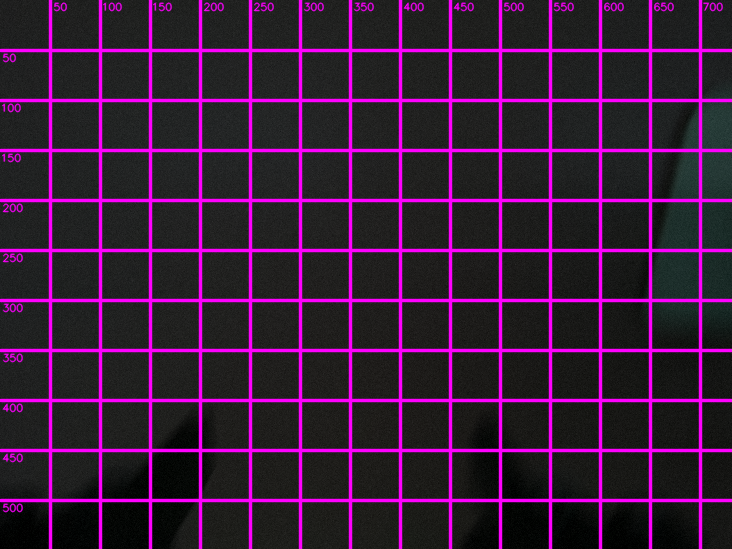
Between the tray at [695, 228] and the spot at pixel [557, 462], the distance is 34.7 cm.
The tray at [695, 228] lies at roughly 51.9 cm from the camera.
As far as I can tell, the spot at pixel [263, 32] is 49.8 cm from the camera.
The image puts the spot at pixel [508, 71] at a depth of 49.2 cm.
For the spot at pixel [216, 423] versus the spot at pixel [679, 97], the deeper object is the spot at pixel [216, 423].
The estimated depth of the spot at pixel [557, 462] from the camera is 60.2 cm.
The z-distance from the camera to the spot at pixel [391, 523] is 64.1 cm.
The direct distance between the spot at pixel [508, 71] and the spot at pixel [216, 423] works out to 58.5 cm.
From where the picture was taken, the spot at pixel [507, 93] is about 49.8 cm away.
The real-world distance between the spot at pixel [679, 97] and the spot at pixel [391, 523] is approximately 65.7 cm.
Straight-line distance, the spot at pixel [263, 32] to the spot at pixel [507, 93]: 28.4 cm.
